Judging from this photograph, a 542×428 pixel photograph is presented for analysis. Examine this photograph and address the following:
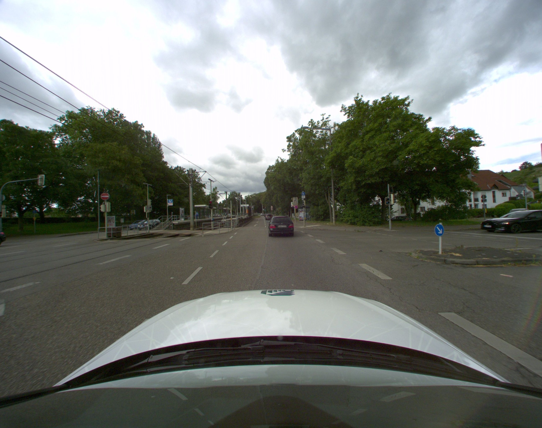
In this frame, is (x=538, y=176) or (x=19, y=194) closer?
(x=538, y=176)

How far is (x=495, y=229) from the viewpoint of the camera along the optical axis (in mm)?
13519

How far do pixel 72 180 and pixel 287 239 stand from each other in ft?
122

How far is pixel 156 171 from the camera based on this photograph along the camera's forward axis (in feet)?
156

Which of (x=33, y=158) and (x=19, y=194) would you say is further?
(x=33, y=158)

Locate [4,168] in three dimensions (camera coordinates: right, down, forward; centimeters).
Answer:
(-3513, -569, 2636)

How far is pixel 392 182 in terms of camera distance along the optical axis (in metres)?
18.4

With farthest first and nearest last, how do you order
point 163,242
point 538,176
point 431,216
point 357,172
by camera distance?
point 431,216 → point 357,172 → point 163,242 → point 538,176

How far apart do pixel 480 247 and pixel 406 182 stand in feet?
39.7

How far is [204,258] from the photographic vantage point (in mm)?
7159

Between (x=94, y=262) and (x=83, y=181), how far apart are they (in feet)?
132

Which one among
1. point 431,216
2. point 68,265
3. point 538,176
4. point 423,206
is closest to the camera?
point 68,265

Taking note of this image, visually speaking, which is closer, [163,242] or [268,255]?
[268,255]

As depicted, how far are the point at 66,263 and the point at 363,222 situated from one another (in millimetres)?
21035

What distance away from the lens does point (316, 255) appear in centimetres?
732

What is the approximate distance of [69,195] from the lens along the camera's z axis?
30.5m

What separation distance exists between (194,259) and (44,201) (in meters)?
36.2

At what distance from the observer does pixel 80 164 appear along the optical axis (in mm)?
41434

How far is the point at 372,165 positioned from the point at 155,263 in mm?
16803

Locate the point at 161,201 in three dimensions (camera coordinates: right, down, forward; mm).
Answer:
(-27779, -2599, 49675)

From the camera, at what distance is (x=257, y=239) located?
12.5 metres

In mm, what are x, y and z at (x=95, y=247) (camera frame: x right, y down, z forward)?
(-9408, 1792, 10651)

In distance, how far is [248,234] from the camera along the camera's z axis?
52.5 feet
